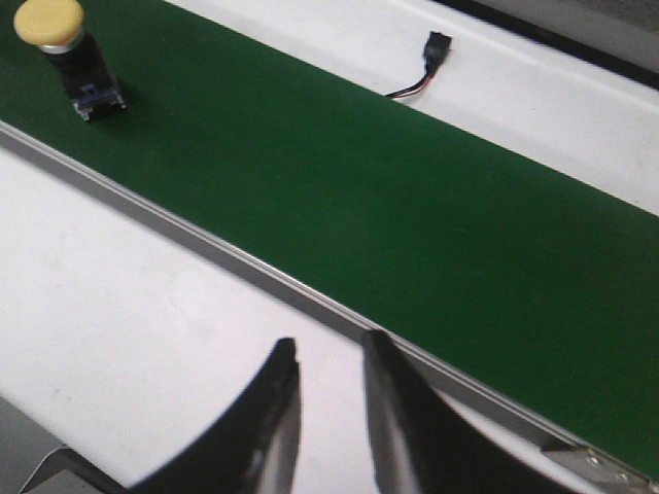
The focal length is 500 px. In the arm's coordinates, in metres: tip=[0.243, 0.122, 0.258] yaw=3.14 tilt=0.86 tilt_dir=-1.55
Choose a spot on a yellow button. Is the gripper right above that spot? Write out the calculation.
Yellow button: pixel (42, 21)
Spot straight below the gripper: (347, 462)
Offset right in the image ≈ -0.145 m
Offset up in the image ≈ 0.197 m
Image right, in the arm's axes = (cos(yaw), sin(yaw)) = (cos(3.14), sin(3.14)) = (-1.000, 0.002)
Image up, in the arm's axes = (-sin(yaw), cos(yaw)) = (-0.002, -1.000)
Move = offset right × image right + offset up × image up = -0.145 × (-1.000, 0.002) + 0.197 × (-0.002, -1.000) = (0.145, -0.197) m
Goal = tip + move = (0.243, 0.122) + (0.145, -0.197) = (0.388, -0.075) m
Distance to move = √(0.145² + (-0.197)²) = 0.245 m
Lined up (within 0.02 m)? 0.245 ≥ 0.02, so no
